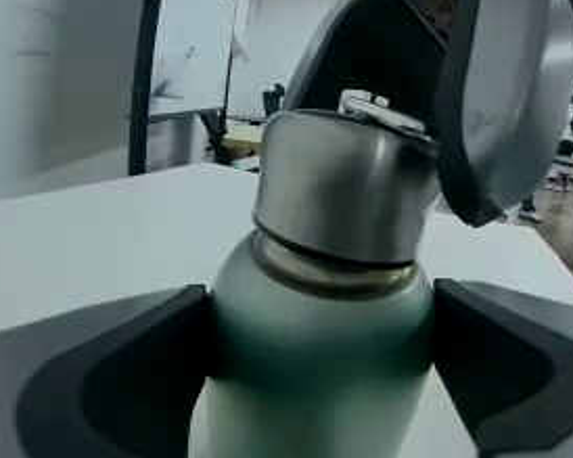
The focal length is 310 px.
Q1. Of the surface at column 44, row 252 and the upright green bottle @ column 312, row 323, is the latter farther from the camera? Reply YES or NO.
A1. NO

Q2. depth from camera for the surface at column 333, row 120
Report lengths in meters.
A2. Approximately 0.073 meters

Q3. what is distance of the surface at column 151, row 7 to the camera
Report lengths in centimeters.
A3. Approximately 54.7 centimeters

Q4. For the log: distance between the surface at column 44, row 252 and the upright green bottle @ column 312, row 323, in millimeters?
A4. Approximately 265 millimeters

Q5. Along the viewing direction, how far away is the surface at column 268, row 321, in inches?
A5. Approximately 3.7 inches

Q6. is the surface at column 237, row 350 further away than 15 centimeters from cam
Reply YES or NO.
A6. NO

